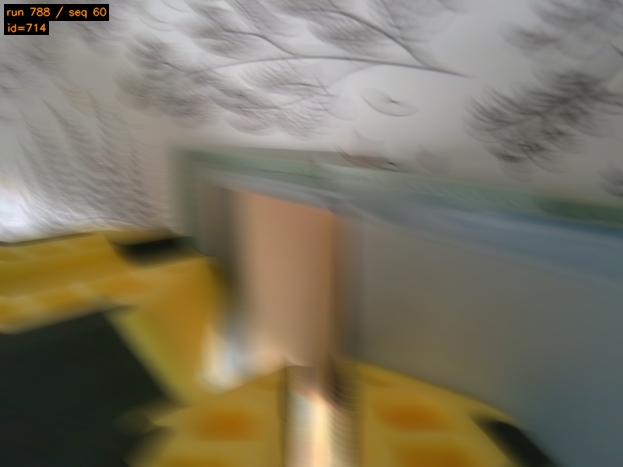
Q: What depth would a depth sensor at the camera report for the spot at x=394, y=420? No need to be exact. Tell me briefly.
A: Close to 0.07 m.
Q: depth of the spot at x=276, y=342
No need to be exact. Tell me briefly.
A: Maybe 0.11 m.
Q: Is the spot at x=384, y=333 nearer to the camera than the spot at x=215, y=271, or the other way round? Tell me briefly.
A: The nearer one is the spot at x=384, y=333.
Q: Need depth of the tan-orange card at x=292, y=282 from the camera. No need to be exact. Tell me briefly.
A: 0.10 m.
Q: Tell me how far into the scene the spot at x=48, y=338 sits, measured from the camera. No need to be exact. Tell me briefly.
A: Approximately 0.07 m.
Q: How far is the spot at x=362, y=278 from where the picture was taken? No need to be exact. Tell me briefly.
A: Its depth is about 0.09 m.
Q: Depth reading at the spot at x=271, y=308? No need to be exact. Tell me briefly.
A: Around 0.11 m.
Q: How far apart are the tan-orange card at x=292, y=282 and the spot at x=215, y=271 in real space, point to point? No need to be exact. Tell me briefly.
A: I'd say 0.03 m.
